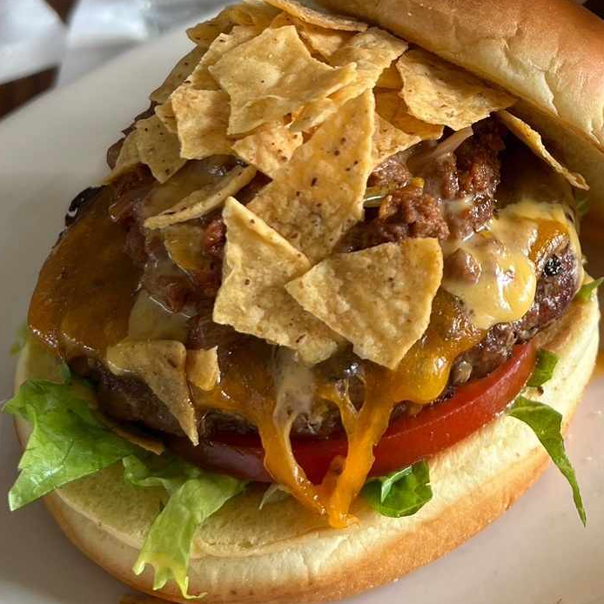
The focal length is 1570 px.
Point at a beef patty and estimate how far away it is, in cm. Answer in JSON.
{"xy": [388, 219], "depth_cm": 31.7}
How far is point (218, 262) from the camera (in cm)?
31.1
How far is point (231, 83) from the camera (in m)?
0.322
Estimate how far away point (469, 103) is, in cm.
32.6
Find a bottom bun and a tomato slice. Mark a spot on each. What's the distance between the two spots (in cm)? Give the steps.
Bottom bun: at (289, 531), depth ≈ 31.3 cm
Tomato slice: at (395, 439), depth ≈ 31.6 cm
Difference across the image ≈ 2.7 cm
Depth difference = 31.6 - 31.3 = 0.3 cm
Distance = sqrt(difference across the image^2 + depth difference^2) = sqrt(2.7^2 + 0.3^2) = 2.7 cm
